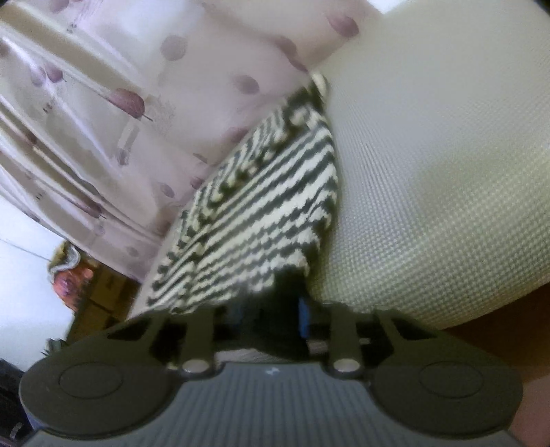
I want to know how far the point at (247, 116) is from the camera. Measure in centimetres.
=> 69.5 cm
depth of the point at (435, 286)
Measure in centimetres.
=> 10.5 cm
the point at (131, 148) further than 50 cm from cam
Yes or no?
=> Yes
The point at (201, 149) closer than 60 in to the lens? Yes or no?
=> Yes
